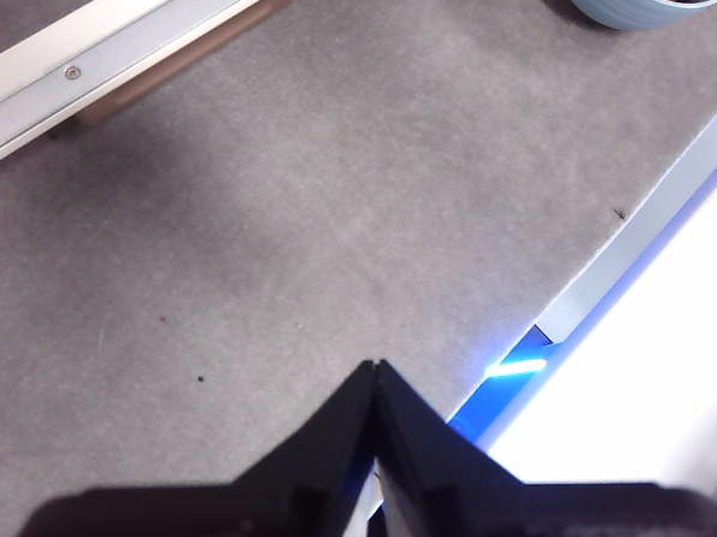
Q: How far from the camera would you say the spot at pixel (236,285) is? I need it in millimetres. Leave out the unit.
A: 296
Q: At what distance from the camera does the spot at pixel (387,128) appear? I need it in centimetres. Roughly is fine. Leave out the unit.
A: 33
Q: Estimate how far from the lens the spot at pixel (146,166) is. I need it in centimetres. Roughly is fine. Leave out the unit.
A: 30
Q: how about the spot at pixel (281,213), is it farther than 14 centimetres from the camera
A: Yes
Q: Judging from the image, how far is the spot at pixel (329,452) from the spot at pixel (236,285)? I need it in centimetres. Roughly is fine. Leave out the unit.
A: 22
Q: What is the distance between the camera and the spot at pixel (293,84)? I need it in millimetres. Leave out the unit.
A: 319
